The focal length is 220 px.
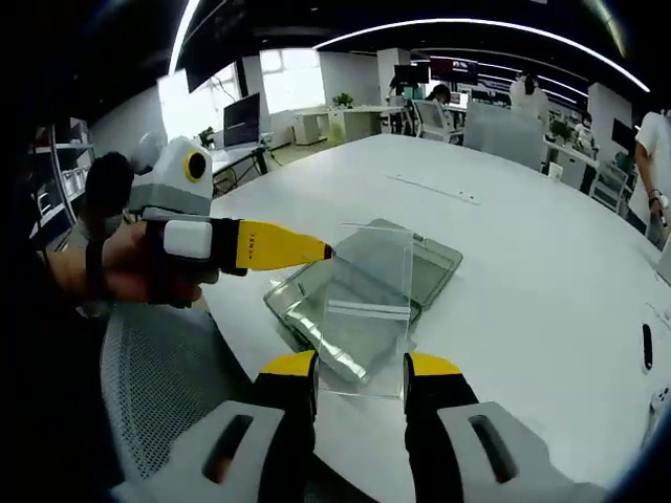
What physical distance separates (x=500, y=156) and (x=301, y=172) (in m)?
0.984

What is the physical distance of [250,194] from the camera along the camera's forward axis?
0.660 m

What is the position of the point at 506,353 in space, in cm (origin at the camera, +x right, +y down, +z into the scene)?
(19.4, 12.3, 21.1)

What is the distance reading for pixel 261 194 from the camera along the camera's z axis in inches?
25.16

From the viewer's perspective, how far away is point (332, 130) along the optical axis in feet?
12.120

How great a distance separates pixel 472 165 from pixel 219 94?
176.52 inches

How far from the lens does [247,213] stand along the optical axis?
0.554 meters

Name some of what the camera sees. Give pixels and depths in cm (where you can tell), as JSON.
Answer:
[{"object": "upright divider", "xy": [366, 298], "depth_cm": 12.5}, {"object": "white table", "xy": [544, 283]}]

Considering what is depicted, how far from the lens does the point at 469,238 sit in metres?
0.386

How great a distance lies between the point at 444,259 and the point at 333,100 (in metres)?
4.593

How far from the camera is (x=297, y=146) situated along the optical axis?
4315 mm

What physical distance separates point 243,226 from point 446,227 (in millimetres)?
395

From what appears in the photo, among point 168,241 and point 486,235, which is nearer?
point 168,241

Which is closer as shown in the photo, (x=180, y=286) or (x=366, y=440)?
(x=180, y=286)

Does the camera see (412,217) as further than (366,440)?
Yes

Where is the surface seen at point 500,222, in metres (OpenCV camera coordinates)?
(0.333, -0.076, 0.419)

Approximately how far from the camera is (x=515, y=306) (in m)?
0.260

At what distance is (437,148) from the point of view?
90.5 cm
